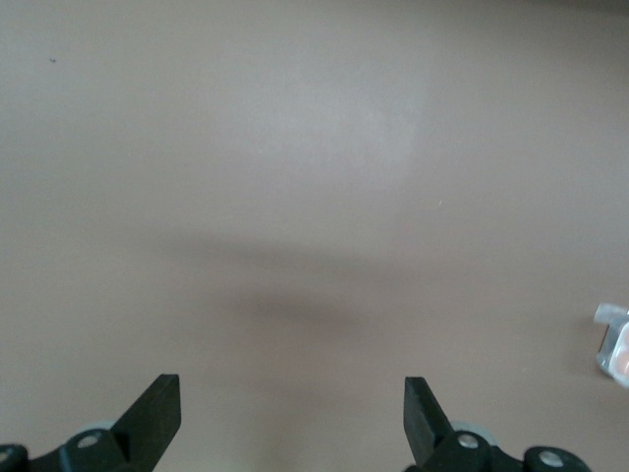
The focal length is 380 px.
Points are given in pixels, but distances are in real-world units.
Prompt: How far does the spot at column 540, row 364 sit from the spot at column 313, row 444?
Response: 39.3 centimetres

Prompt: How far does the spot at column 342, row 69 sit from the spot at column 329, row 70?
Response: 1.8 centimetres

Prompt: How far does the spot at column 329, row 70 lie from the point of view of this shot?
Response: 53.4 centimetres

Prompt: Depth of the spot at column 540, row 364 from the viewer?
Response: 61.0 centimetres

Prompt: I want to know how far the spot at column 22, row 19 is from the camera.
Response: 52.0 centimetres

